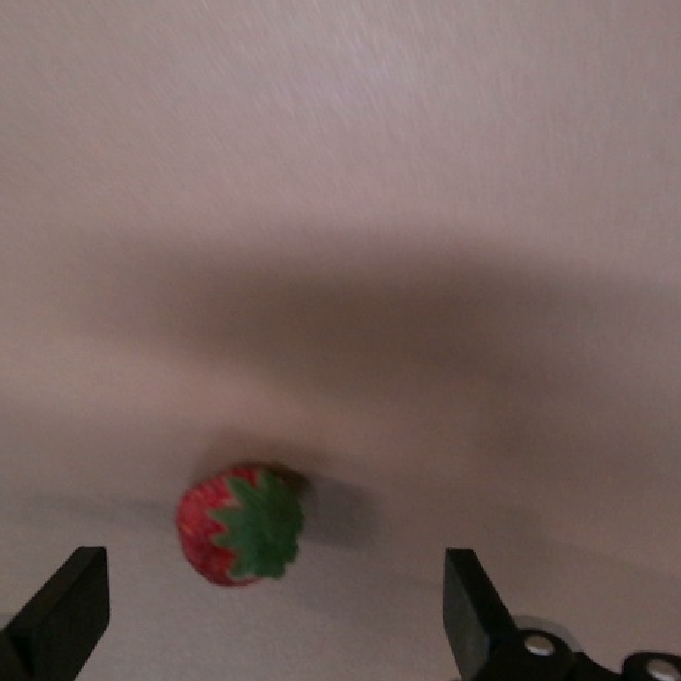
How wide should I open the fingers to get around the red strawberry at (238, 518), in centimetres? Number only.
3.5
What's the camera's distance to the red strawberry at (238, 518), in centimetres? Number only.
15.8
